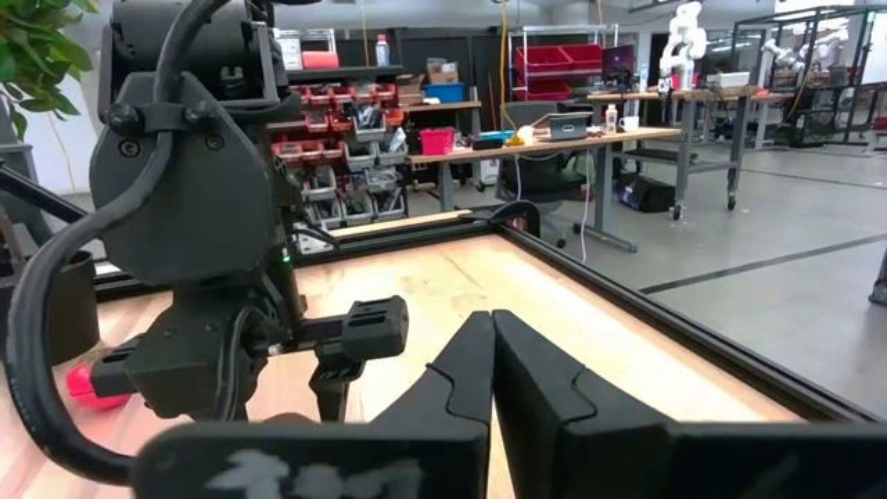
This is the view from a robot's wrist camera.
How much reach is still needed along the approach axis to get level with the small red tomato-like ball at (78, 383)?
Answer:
Looks like 214 mm.
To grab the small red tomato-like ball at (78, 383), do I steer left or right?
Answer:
Pretty sure it's left.
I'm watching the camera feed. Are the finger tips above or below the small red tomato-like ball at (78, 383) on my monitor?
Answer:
In the shot, the finger tips are above the small red tomato-like ball at (78, 383).
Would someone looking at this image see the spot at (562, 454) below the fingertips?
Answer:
Yes.
